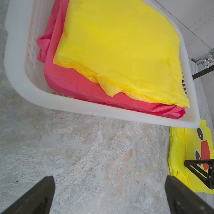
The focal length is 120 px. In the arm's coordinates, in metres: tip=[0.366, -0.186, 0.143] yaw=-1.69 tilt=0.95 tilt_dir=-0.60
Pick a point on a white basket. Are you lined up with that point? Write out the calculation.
White basket: pixel (16, 70)
Spot straight below the gripper: (69, 166)
Gap right in the picture ≈ -0.080 m
Gap up in the picture ≈ 0.082 m
Picture right, in the arm's axes = (cos(yaw), sin(yaw)) = (cos(-1.69), sin(-1.69)) = (-0.119, -0.993)
Picture up, in the arm's axes = (-sin(yaw), cos(yaw)) = (0.993, -0.119)
Move = gap right × picture right + gap up × picture up = -0.080 × (-0.119, -0.993) + 0.082 × (0.993, -0.119) = (0.091, 0.070) m
Target = tip + move = (0.366, -0.186) + (0.091, 0.070) = (0.457, -0.116) m
Length of the move = √(0.091² + 0.070²) = 0.115 m
Lined up (within 0.02 m)? 0.115 ≥ 0.02, so no
